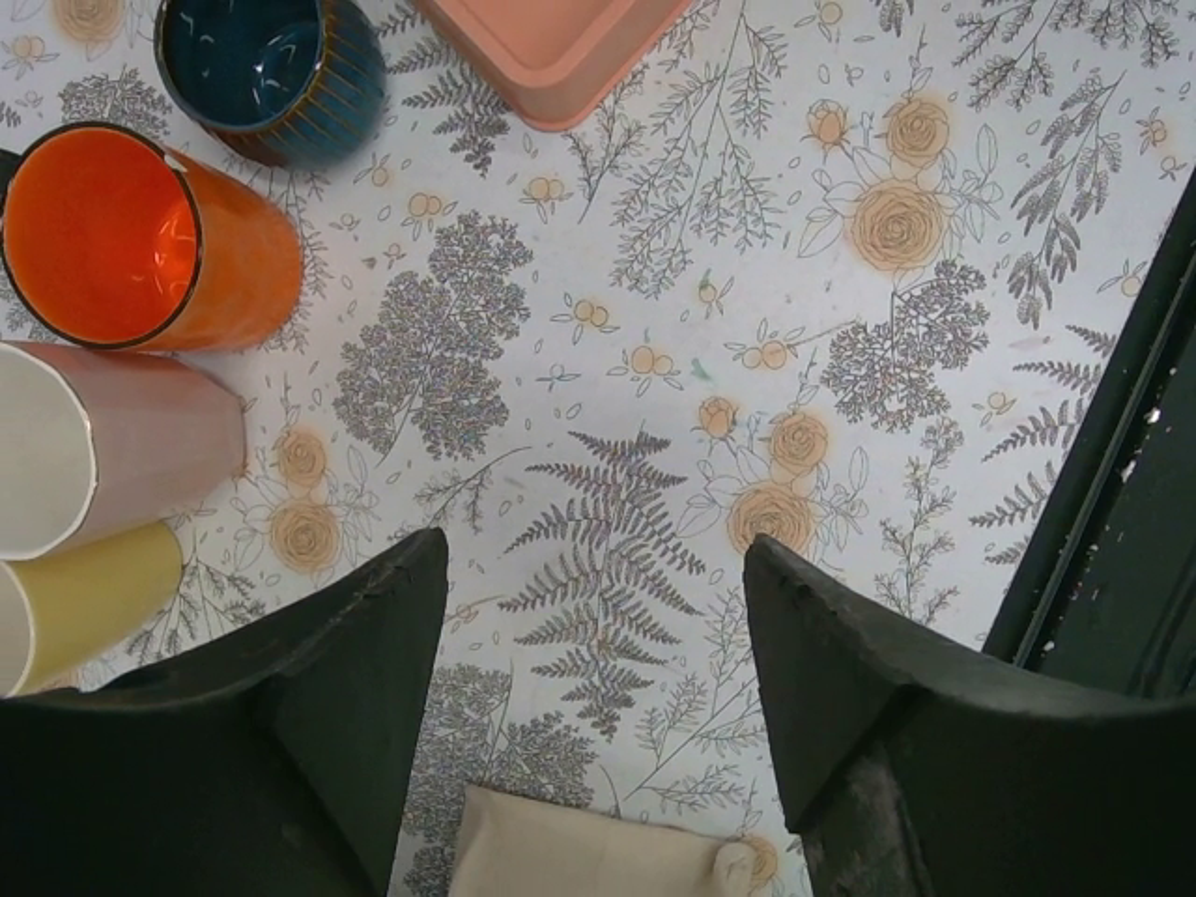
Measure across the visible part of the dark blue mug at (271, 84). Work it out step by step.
Physical size ≈ 8.8 cm
Opposite edges: (165, 84), (384, 84)
Size in the image = 384 − 165 = 219 px
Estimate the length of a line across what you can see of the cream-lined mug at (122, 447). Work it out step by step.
Physical size ≈ 7.2 cm
Opposite edges: (122, 355), (122, 529)
Size in the image = 529 − 355 = 174 px
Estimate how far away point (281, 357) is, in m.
0.37
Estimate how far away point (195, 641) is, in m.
0.40
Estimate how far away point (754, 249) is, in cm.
33.4
